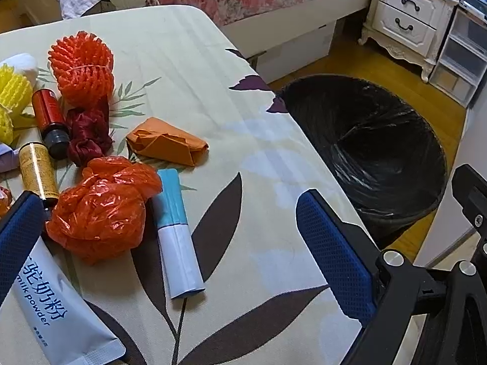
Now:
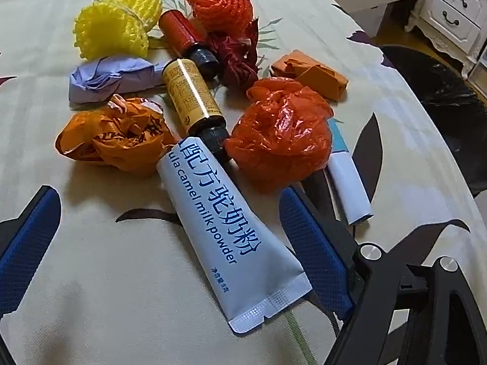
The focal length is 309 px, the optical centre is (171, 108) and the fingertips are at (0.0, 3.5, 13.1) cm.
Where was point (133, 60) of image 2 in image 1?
out of view
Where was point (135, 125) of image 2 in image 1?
out of view
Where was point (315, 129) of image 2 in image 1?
[114, 214]
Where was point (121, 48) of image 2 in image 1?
out of view
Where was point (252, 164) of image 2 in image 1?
[64, 244]
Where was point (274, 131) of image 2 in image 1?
[73, 218]
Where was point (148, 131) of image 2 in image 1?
out of view
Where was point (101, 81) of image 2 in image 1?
out of view
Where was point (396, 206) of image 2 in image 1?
[248, 275]
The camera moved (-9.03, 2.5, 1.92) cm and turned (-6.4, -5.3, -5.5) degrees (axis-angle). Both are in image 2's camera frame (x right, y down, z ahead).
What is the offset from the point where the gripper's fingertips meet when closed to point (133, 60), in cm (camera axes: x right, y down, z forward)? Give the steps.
Match in image 1: out of view, so can't triangulate
Depth by eye ≈ 20.5 cm
Right of the camera = (x − centre x) × depth / focal length = (133 − 171) × 20.5 / 309 = -2.5 cm
Down from the camera = (y − centre y) × depth / focal length = (60 − 108) × 20.5 / 309 = -3.2 cm
From the fingertips = (right, down, depth) − fingertips = (-2.5, -3.2, 20.5) − (0.0, 3.5, 13.1) = (-2.5, -6.7, 7.4) cm
Is that point where the fingertips would close? no
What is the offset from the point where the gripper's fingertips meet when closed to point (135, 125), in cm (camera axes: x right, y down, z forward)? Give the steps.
Match in image 1: out of view, so can't triangulate
Depth by eye ≈ 15.3 cm
Right of the camera = (x − centre x) × depth / focal length = (135 − 171) × 15.3 / 309 = -1.8 cm
Down from the camera = (y − centre y) × depth / focal length = (125 − 108) × 15.3 / 309 = 0.8 cm
From the fingertips = (right, down, depth) − fingertips = (-1.8, 0.8, 15.3) − (0.0, 3.5, 13.1) = (-1.8, -2.7, 2.2) cm
Is that point where the fingertips would close? no
